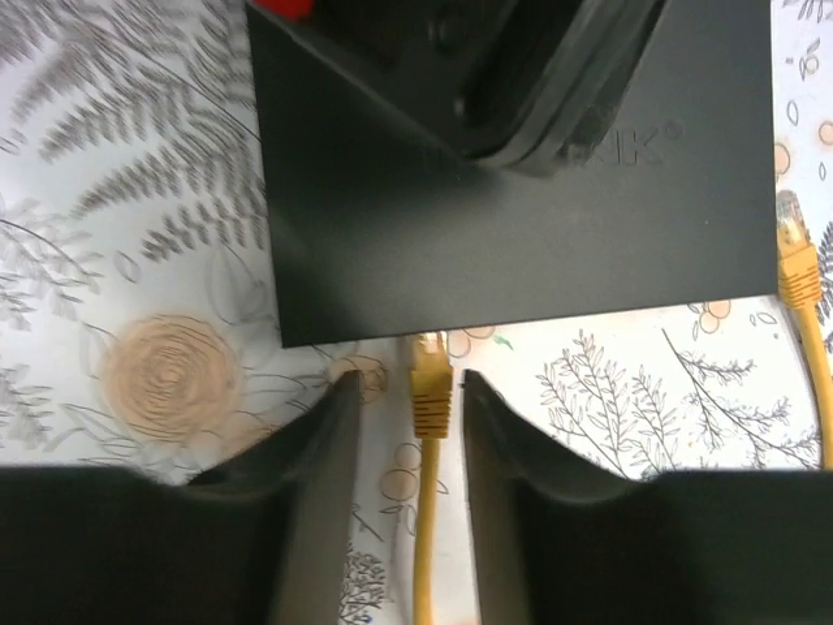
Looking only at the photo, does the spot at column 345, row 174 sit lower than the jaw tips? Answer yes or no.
No.
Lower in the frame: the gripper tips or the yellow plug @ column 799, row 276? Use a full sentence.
In the frame, the gripper tips appear lower than the yellow plug @ column 799, row 276.
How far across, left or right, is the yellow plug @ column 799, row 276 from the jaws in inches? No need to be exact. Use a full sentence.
The left/right gap between the gripper fingers and the yellow plug @ column 799, row 276 measures 5 inches right.
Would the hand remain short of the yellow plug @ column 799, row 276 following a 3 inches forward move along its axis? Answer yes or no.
no
